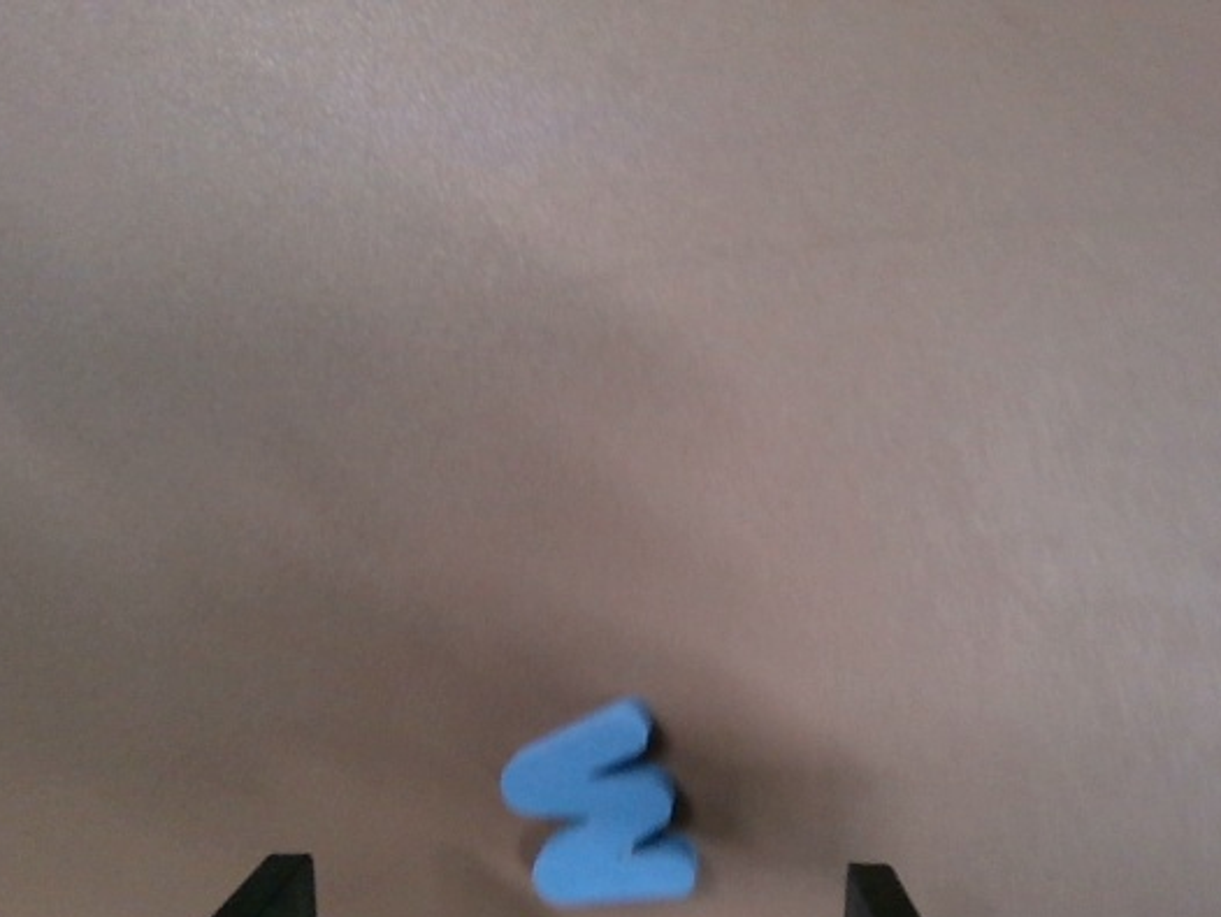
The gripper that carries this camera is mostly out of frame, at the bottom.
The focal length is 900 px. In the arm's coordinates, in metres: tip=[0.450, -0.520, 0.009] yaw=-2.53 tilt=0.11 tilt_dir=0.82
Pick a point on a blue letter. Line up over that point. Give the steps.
Blue letter: pixel (602, 806)
Where the gripper would land: (591, 881)
Offset right in the image ≈ 0.002 m
Offset up in the image ≈ 0.015 m
Image right, in the arm's axes = (cos(yaw), sin(yaw)) = (cos(-2.53), sin(-2.53)) = (-0.819, -0.574)
Image up, in the arm's axes = (-sin(yaw), cos(yaw)) = (0.574, -0.819)
Move = offset right × image right + offset up × image up = 0.002 × (-0.819, -0.574) + 0.015 × (0.574, -0.819) = (0.007, -0.013) m
New position = tip + move = (0.450, -0.520) + (0.007, -0.013) = (0.457, -0.533) m
Distance to move = √(0.007² + (-0.013)²) = 0.015 m
Lined up to begin with (within 0.02 m)? 0.015 < 0.02, so yes
